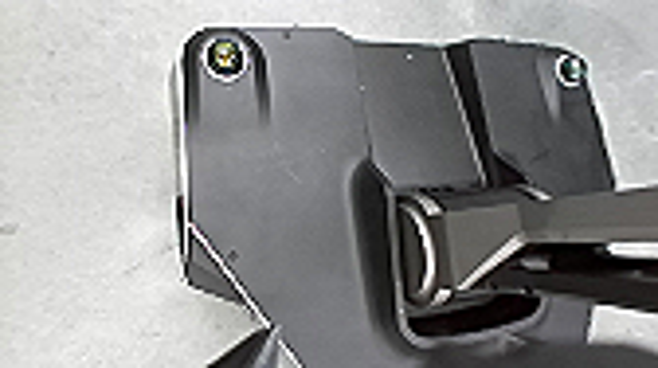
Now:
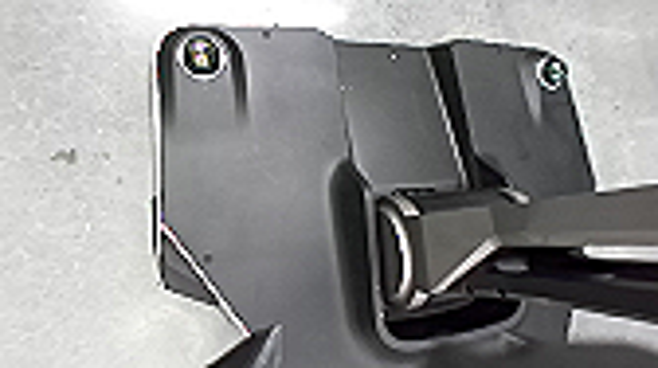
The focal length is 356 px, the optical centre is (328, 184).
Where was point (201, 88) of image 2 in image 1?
[225, 88]
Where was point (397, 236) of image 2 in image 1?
[421, 235]
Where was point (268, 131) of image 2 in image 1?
[290, 130]
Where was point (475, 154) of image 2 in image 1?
[495, 154]
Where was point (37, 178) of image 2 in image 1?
[61, 177]
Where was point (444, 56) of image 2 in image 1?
[461, 56]
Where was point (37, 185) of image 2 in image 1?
[61, 184]
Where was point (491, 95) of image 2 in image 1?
[510, 94]
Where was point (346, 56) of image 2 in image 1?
[364, 56]
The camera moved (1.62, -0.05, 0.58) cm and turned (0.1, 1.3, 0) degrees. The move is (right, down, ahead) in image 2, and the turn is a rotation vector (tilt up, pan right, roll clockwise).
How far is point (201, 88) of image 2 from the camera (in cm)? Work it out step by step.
Match in image 1: (225, 88)
Lens distortion: small
Without the rotation = (225, 88) rotated by (-0.1, -1.3, 0) degrees = (216, 88)
Disparity in x = 216 − 201 = 15 px
Pixels from centre = 216 − 328 = -112 px
Depth = (focal length × move right − pixels from centre × move ahead) / disparity = (356 × 1.62 − (-112) × 0.58) / 15 = (576.72 − (-64.96)) / 15 = 641.68 / 15 = 42.8 cm
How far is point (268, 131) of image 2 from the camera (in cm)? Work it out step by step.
Match in image 1: (290, 130)
Lens distortion: small
Without the rotation = (290, 130) rotated by (-0.1, -1.3, 0) degrees = (282, 130)
Disparity in x = 282 − 268 = 14 px
Pixels from centre = 282 − 328 = -46 px
Depth = (focal length × move right − pixels from centre × move ahead) / disparity = (356 × 1.62 − (-46) × 0.58) / 14 = (576.72 − (-26.68)) / 14 = 603.4 / 14 = 43.1 cm
